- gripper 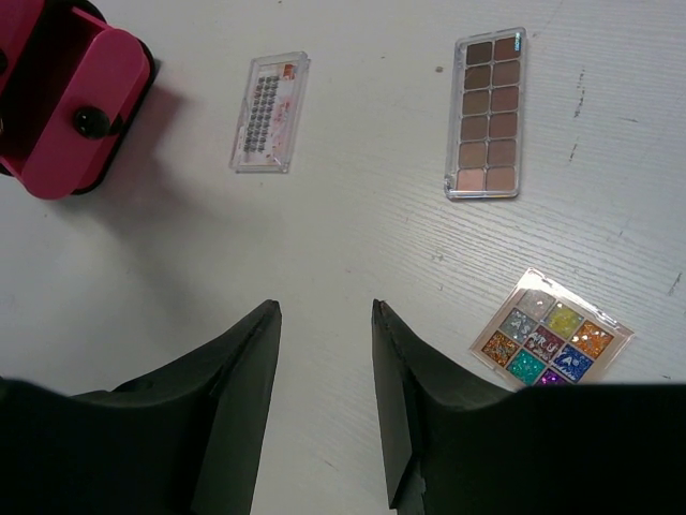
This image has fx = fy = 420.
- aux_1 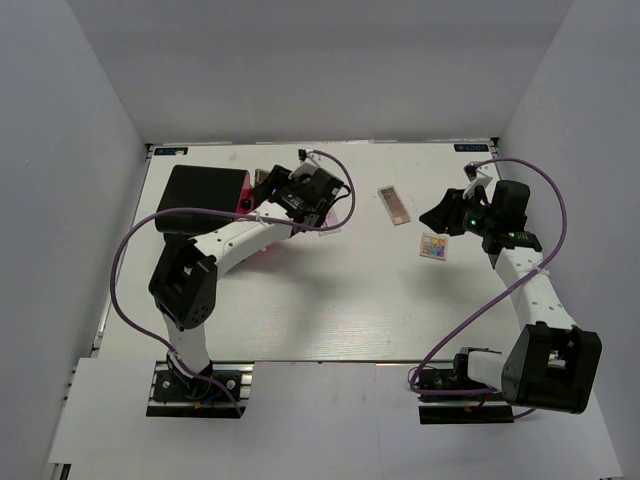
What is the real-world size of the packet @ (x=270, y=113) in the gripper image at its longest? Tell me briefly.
Around 123 mm long.
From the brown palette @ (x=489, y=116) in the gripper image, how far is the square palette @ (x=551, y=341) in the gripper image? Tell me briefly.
Estimated: 170 mm.
